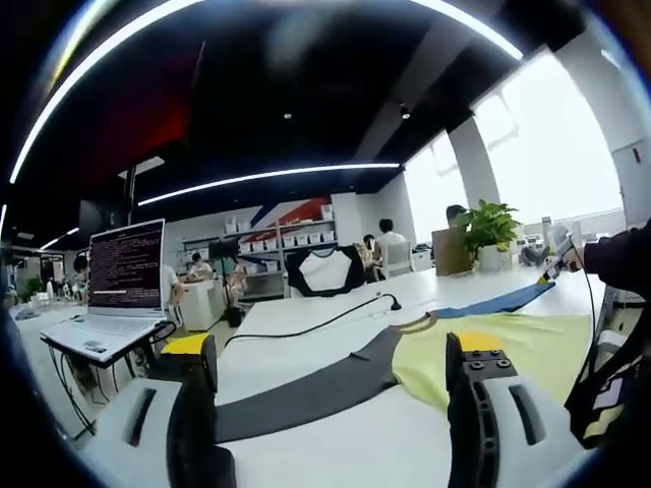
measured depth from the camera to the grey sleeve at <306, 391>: 11.1in
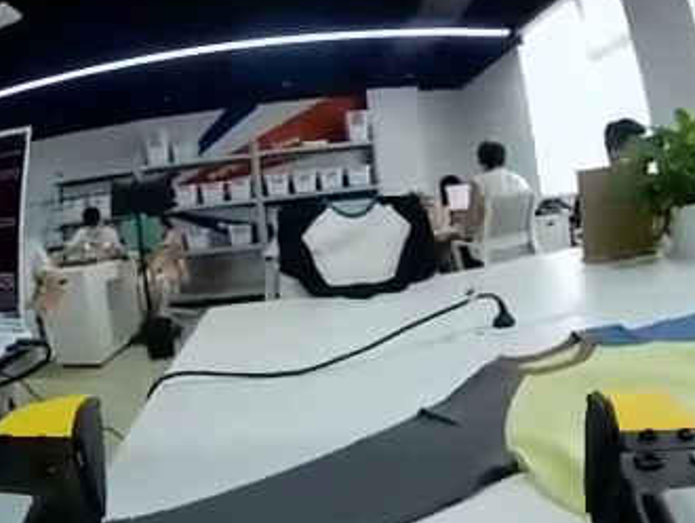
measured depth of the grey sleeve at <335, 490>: 12.5in
